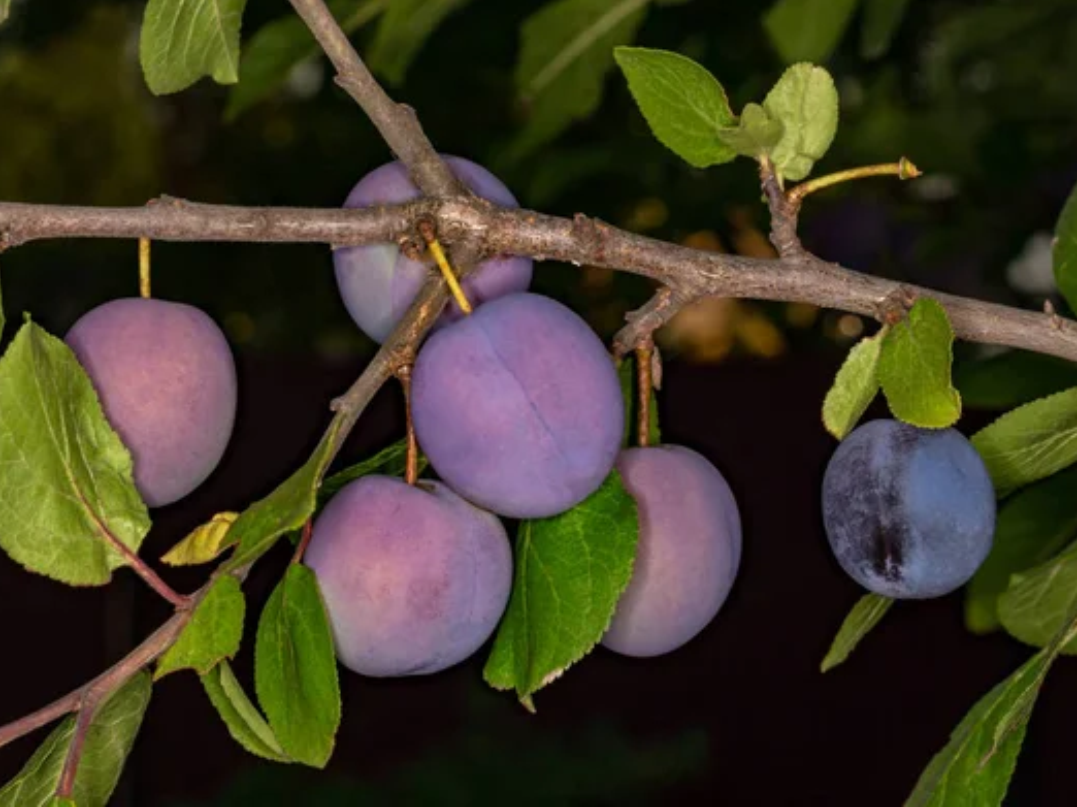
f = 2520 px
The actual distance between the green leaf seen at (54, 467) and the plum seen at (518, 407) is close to 8.4 cm.
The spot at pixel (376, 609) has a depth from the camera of 45.6 cm.
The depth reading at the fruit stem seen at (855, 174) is 48.9 cm.
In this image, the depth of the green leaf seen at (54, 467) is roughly 45.1 cm.
